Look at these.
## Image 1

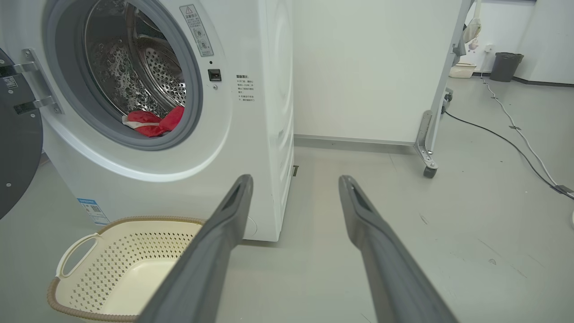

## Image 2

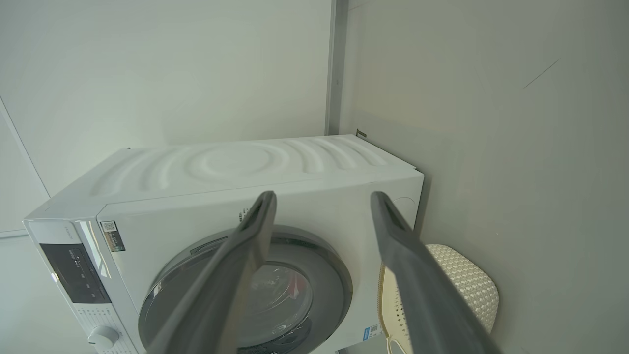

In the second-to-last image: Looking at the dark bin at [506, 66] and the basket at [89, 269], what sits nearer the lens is the basket.
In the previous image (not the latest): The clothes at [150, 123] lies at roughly 52.2cm from the camera.
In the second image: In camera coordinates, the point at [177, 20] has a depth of 62.1cm.
